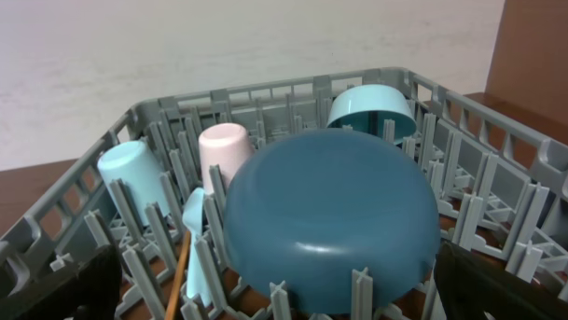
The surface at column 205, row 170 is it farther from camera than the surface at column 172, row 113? Nope.
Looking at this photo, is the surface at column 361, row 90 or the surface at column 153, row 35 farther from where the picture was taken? The surface at column 153, row 35.
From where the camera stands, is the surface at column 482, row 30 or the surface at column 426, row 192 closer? The surface at column 426, row 192.
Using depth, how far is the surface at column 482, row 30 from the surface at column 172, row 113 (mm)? 632 millimeters.
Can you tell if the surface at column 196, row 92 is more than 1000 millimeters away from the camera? Nope.
